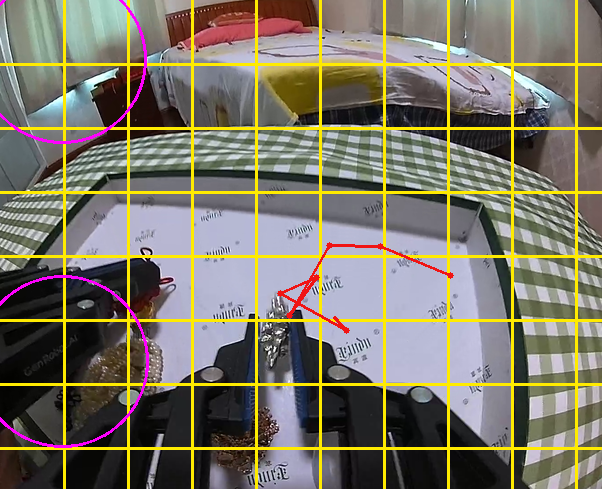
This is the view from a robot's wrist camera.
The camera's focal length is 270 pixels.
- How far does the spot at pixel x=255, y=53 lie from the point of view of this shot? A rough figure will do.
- 49 cm
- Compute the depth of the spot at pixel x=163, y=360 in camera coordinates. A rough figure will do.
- 13 cm
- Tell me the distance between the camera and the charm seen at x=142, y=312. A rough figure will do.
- 14 cm
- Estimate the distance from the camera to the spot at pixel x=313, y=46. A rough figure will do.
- 59 cm
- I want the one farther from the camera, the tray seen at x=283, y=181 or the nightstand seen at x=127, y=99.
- the nightstand
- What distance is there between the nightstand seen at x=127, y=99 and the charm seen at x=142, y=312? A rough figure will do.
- 207 cm
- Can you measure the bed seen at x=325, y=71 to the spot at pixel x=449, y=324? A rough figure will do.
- 40 cm
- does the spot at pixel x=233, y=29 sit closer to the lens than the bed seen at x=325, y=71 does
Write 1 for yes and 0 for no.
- 0
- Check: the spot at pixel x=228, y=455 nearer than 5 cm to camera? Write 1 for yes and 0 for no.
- 0
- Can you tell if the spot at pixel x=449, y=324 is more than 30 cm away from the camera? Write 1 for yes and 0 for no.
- 0
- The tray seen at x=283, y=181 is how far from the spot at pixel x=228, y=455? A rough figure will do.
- 17 cm
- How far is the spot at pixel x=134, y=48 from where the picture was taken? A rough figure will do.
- 140 cm
